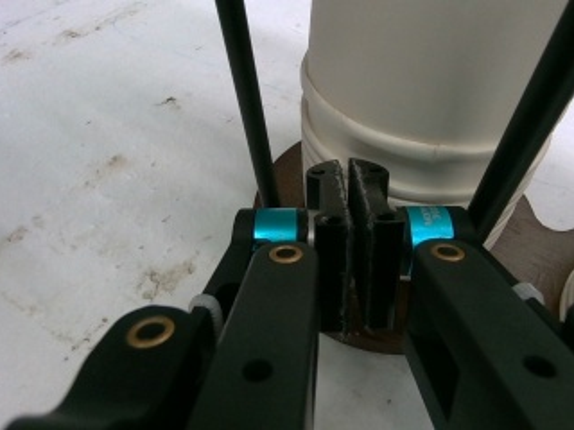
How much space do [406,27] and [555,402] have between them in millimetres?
70

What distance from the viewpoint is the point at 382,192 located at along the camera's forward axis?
0.293ft

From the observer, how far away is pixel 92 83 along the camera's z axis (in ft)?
0.787

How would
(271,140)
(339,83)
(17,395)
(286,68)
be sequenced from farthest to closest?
(286,68), (271,140), (17,395), (339,83)

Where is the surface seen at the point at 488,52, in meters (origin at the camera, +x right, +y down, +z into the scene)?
(0.041, -0.033, 0.076)

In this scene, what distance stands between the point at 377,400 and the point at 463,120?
84 mm

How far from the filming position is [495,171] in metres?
0.065

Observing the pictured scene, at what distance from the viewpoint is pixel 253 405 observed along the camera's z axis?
43mm

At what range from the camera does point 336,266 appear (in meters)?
0.078

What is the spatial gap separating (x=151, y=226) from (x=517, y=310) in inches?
5.67

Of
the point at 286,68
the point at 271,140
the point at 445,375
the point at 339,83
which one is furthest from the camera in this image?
the point at 286,68

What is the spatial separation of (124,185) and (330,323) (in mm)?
136

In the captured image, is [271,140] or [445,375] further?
[271,140]

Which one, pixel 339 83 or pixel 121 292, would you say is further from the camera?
pixel 121 292

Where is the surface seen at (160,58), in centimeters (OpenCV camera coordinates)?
(-8.1, -10.1, 25.5)

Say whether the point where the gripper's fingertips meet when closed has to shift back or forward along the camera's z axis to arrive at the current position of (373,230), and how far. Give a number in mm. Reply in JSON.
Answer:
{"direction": "back", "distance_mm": 38}

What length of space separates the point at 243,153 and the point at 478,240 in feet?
0.450

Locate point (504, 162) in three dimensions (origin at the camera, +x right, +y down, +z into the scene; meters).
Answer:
(0.037, -0.009, 0.063)

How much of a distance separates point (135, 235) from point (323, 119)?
101 mm

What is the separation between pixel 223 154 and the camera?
191 mm

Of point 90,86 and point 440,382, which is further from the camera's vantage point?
point 90,86

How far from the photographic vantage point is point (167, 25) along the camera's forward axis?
0.931ft

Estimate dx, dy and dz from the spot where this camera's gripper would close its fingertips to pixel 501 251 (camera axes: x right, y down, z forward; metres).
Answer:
(0.064, 0.007, 0.028)

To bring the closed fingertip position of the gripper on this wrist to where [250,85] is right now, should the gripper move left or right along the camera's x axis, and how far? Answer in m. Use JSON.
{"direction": "left", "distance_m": 0.026}

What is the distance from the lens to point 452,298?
0.056m

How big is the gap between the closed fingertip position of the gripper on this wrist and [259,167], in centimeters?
3.6

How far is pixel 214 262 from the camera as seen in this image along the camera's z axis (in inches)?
6.00
